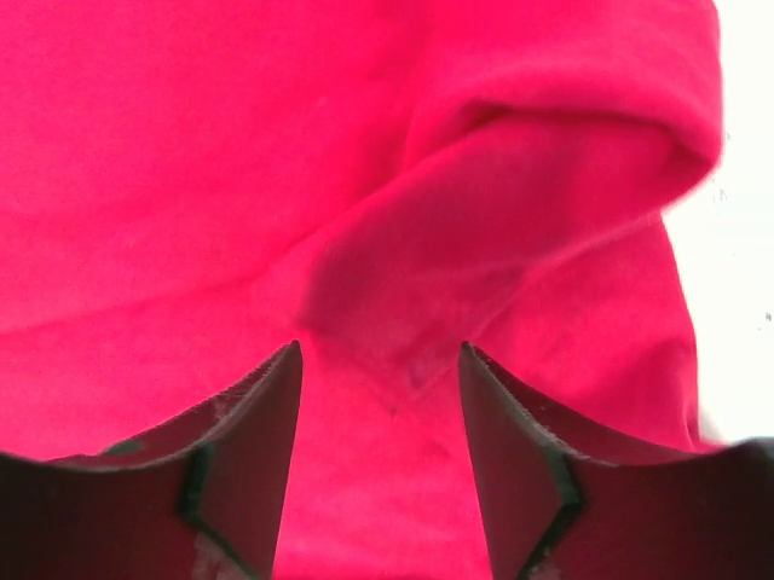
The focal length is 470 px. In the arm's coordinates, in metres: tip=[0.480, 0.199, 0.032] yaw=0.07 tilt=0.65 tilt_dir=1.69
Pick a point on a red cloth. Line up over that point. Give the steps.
Red cloth: pixel (385, 184)
Going straight down, the gripper lands at: (379, 353)
Error right in the picture ~ 0.002 m
Error up in the picture ~ 0.053 m
Picture right, in the arm's axes = (cos(yaw), sin(yaw)) = (cos(0.07), sin(0.07)) = (0.998, 0.070)
Picture up, in the arm's axes = (-sin(yaw), cos(yaw)) = (-0.070, 0.998)
Move = error right * picture right + error up * picture up = 0.002 * (0.998, 0.070) + 0.053 * (-0.070, 0.998) = (-0.002, 0.053) m
New position = tip + move = (0.480, 0.199) + (-0.002, 0.053) = (0.478, 0.252) m
Distance to move = sqrt((-0.002)**2 + 0.053**2) = 0.053 m
Already lined up (within 0.02 m)? 0.053 >= 0.02, so no
